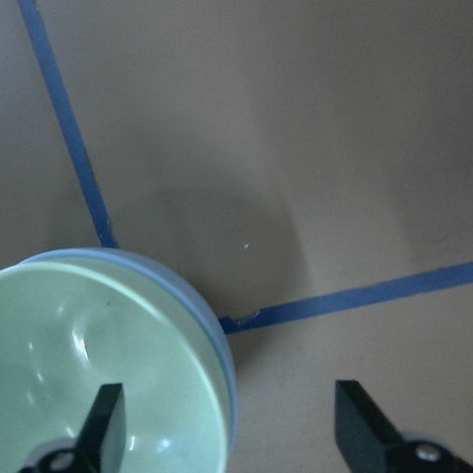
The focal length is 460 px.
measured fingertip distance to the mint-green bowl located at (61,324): 12.6 cm
